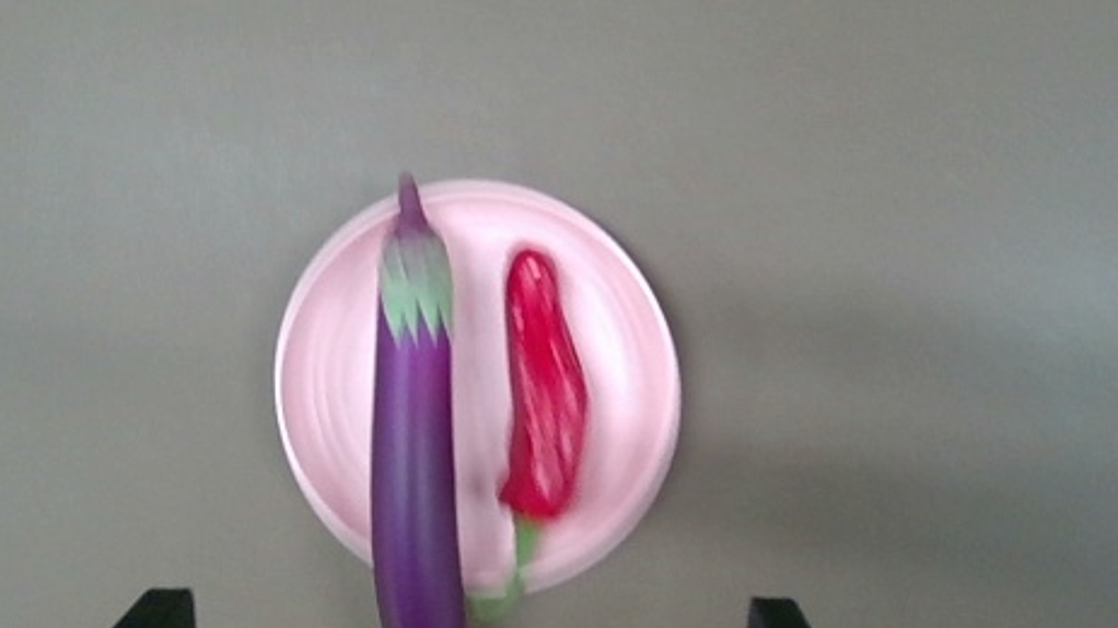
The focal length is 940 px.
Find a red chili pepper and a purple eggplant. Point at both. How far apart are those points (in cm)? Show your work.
Red chili pepper: at (542, 358), depth ~ 44.9 cm
Purple eggplant: at (418, 588), depth ~ 43.1 cm
Gap across the image ~ 11.9 cm
Depth gap = 44.9 - 43.1 = 1.8 cm
Total distance = sqrt(gap across the image**2 + depth gap**2) = sqrt(11.9**2 + 1.8**2) = 12.0 cm
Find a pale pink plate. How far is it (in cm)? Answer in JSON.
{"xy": [484, 221], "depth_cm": 46.9}
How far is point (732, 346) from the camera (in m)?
0.47
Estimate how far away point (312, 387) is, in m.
0.48
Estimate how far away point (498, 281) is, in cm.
47.6
